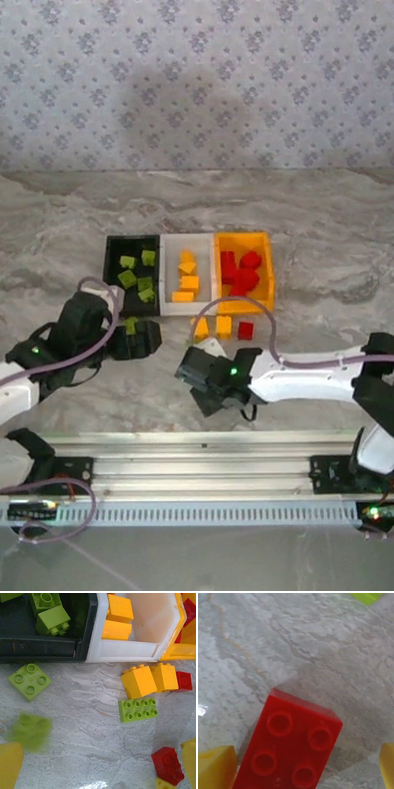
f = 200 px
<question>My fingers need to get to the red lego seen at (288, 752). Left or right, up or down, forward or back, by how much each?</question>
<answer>To get to the red lego seen at (288, 752): 0.008 meters to the left, 0.014 meters up and 0.012 meters back.</answer>
